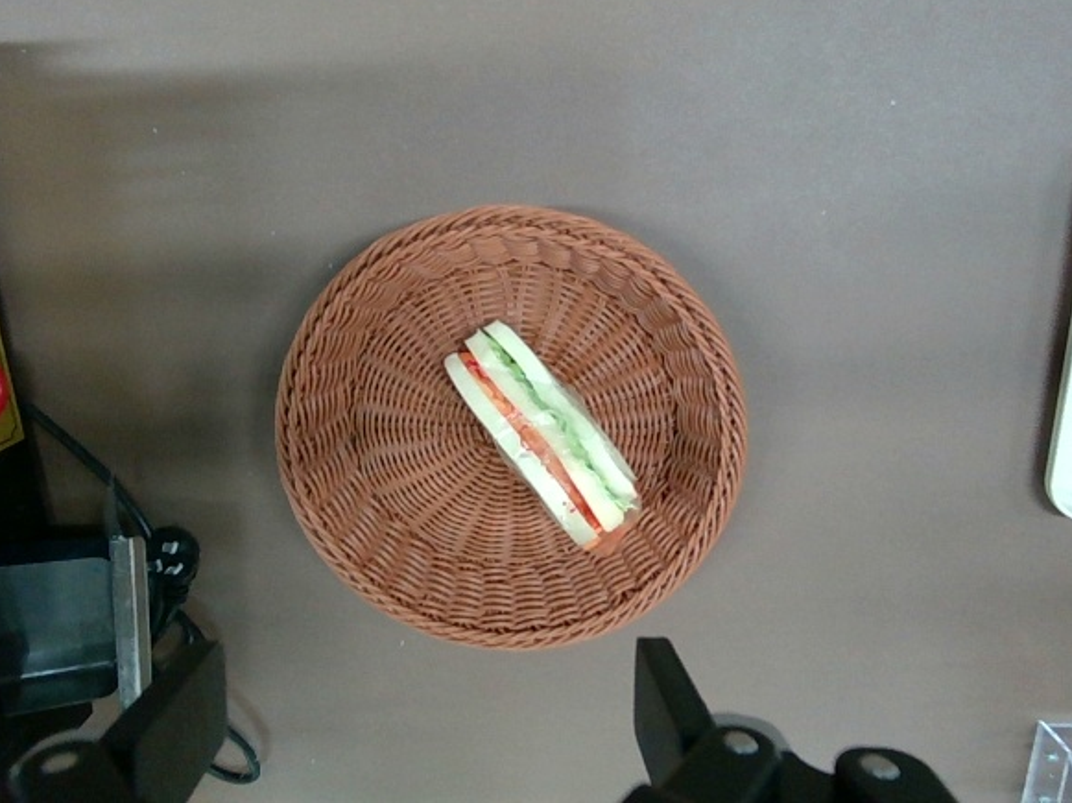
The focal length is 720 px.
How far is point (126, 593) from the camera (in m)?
0.45
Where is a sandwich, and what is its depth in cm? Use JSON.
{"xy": [541, 432], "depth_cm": 40.6}
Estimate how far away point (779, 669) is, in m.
0.55
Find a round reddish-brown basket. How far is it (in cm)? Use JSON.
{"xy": [379, 528], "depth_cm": 49.5}
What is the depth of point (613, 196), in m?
0.46
